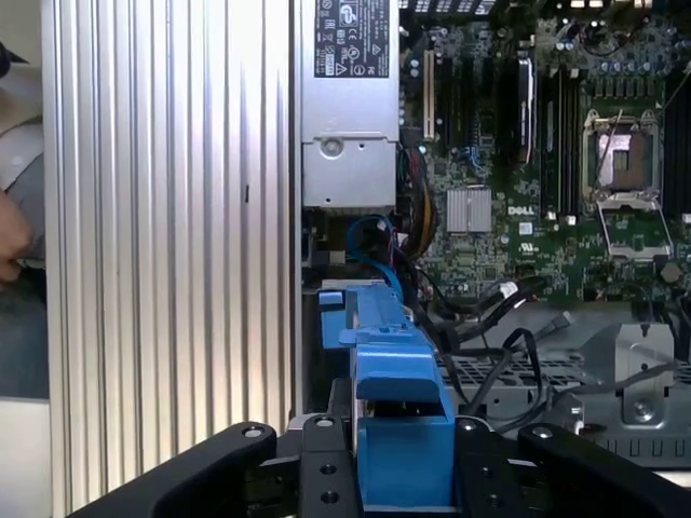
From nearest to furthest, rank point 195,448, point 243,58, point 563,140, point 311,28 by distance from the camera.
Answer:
point 195,448 → point 311,28 → point 563,140 → point 243,58

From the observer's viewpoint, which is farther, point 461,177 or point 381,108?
point 461,177

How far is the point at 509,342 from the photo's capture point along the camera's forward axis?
0.414 metres

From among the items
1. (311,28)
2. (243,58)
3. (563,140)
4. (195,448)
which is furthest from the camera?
(243,58)

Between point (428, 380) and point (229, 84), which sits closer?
point (428, 380)

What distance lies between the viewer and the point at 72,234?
461 mm

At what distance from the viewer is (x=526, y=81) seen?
35.6 centimetres

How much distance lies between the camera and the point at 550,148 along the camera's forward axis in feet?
1.337

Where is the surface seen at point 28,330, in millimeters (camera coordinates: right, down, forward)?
(-515, 108, 684)

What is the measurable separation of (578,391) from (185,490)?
318 mm

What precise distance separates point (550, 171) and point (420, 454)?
1.253 feet

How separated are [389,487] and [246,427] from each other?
3.9cm

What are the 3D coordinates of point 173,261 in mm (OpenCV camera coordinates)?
(-188, -3, 463)

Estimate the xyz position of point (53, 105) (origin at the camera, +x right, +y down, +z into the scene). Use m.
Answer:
(-0.316, -0.171, 0.455)

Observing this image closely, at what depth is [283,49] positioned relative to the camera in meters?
0.452

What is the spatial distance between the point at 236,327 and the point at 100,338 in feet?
0.504

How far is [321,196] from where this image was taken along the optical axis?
28.8cm

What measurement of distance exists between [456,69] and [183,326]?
39.1 centimetres

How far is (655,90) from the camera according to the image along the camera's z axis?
1.387 feet

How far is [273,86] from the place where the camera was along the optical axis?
45.5cm

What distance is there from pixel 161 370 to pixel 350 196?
31.5 centimetres

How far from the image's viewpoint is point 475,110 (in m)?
0.425

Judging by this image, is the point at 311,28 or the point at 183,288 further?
the point at 183,288
